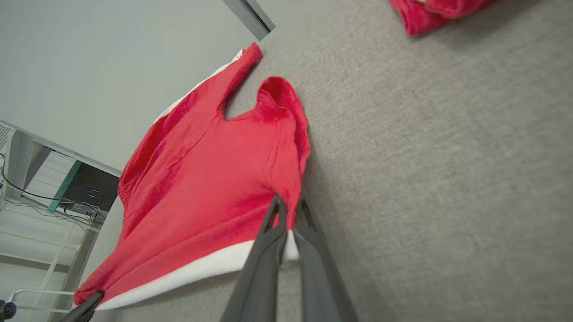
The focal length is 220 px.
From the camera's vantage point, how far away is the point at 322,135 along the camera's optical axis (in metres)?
0.15

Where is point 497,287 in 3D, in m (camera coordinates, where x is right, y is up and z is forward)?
(0.069, -0.037, 0.070)

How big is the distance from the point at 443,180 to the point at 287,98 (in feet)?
0.43

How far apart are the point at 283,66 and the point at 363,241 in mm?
217

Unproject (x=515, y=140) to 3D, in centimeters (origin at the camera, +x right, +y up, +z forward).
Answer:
(9.0, 1.5, 8.3)

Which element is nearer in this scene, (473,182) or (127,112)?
(473,182)

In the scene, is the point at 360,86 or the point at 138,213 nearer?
the point at 360,86

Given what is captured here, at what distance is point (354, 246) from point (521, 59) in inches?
4.54

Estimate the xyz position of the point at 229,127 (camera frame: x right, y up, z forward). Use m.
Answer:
(-0.060, 0.053, 0.229)

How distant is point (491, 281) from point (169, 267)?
20.9 centimetres

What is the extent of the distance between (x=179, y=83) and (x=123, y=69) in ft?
0.55

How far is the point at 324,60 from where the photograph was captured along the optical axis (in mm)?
199

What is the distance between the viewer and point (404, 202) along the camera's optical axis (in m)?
0.10

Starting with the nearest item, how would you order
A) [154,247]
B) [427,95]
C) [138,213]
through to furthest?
1. [427,95]
2. [154,247]
3. [138,213]

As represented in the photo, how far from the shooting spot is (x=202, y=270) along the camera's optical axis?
15.9 centimetres

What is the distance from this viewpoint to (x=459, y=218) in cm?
8.5

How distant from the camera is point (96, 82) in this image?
708 millimetres

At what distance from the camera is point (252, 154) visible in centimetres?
17.9

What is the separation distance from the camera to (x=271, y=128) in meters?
0.18

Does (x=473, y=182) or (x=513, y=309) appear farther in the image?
(x=473, y=182)

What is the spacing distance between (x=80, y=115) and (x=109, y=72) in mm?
248

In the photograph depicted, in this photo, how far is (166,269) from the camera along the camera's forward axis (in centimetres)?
18.7

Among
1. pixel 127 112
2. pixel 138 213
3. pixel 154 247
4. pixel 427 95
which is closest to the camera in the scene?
pixel 427 95
